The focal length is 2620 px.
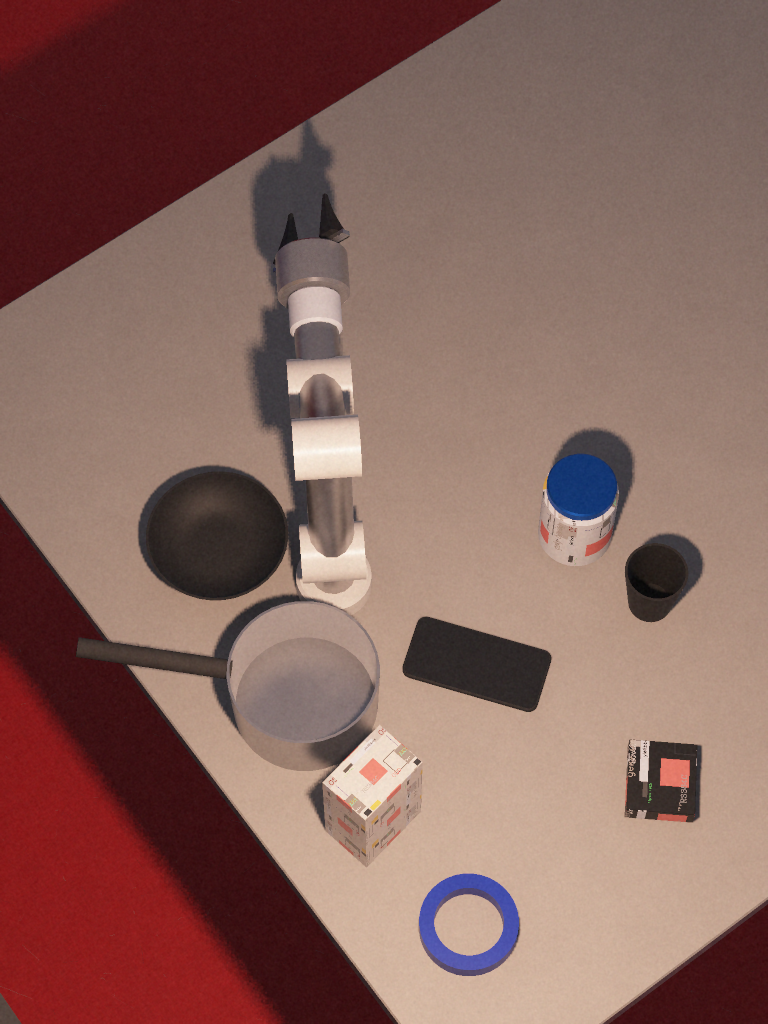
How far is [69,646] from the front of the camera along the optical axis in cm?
383.6

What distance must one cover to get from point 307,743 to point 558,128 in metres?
0.923

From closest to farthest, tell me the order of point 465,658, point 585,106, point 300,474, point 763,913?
point 300,474
point 465,658
point 585,106
point 763,913

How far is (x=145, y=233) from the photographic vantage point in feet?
10.700

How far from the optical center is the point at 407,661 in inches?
118.18

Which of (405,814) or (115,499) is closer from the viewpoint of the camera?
(405,814)

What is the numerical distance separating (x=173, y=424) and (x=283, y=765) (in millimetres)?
459

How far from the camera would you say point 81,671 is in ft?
12.527

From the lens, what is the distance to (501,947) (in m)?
2.839

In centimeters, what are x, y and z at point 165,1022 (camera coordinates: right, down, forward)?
(-29.9, 69.9, 359.2)

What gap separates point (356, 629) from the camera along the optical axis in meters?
2.941

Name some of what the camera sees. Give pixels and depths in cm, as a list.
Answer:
- bowl (217,535): 307.6 cm
- jar (578,510): 294.5 cm

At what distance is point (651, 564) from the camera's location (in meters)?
3.014

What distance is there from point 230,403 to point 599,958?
80.4 cm

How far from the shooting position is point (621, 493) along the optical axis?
310.4 cm

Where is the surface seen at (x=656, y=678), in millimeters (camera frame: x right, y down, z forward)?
(312, 190, 3001)

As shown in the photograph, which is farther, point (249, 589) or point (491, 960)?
point (249, 589)

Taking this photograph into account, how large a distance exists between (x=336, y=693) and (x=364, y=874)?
216mm
